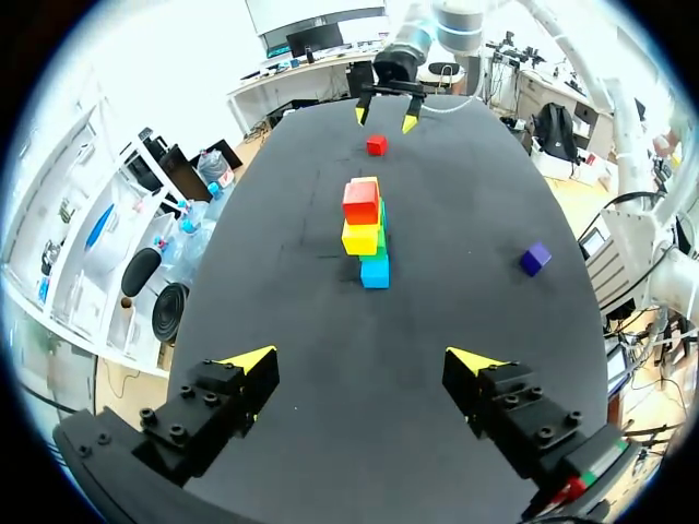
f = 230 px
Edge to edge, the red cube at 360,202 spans 3cm.
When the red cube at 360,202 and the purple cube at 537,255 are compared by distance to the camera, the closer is the red cube.
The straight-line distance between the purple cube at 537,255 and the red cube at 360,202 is 24cm.
